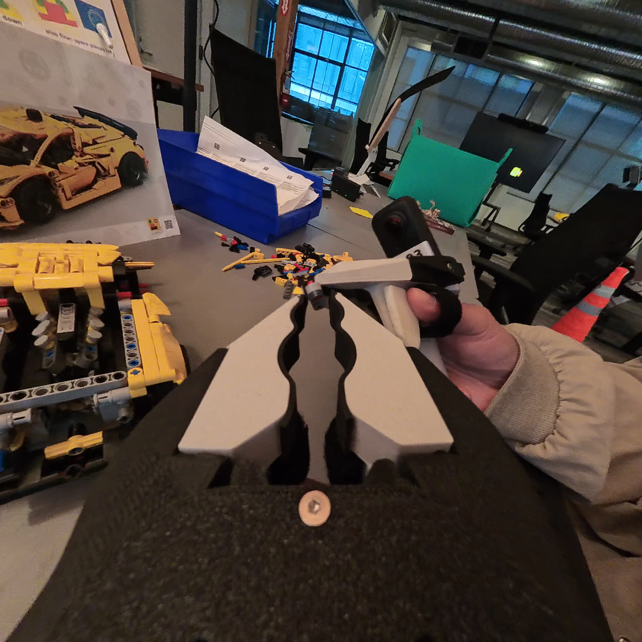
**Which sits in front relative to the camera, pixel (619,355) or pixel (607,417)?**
It's pixel (607,417).

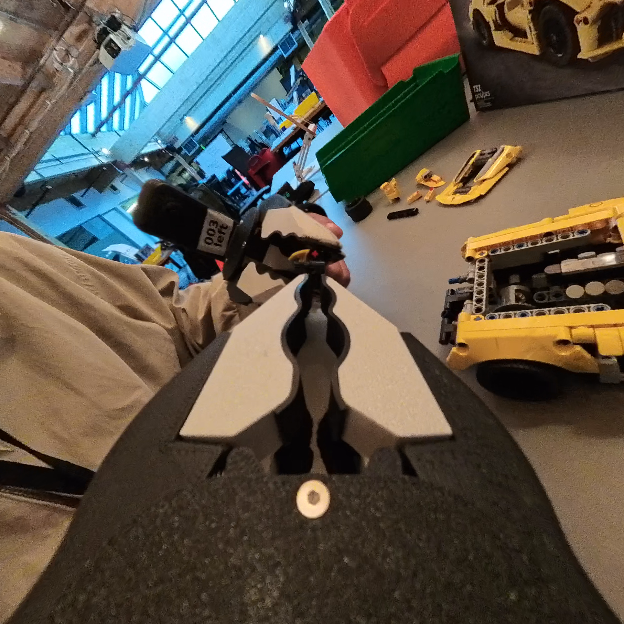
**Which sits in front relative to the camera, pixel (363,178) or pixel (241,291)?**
It's pixel (241,291).

